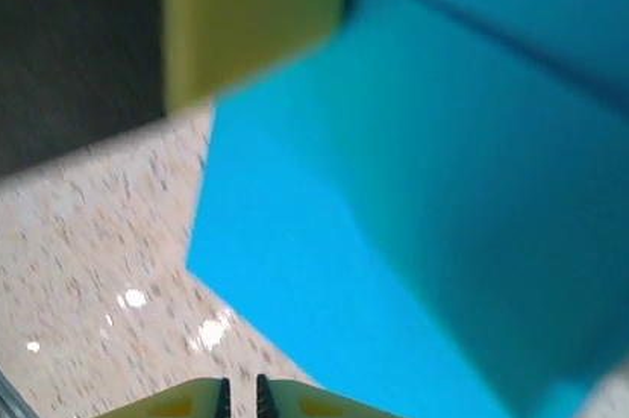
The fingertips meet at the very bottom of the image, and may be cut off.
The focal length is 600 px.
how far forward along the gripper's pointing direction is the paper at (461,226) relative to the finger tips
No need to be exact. 2cm.
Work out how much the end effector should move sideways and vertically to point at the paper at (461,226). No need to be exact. 4cm to the right / 2cm up.
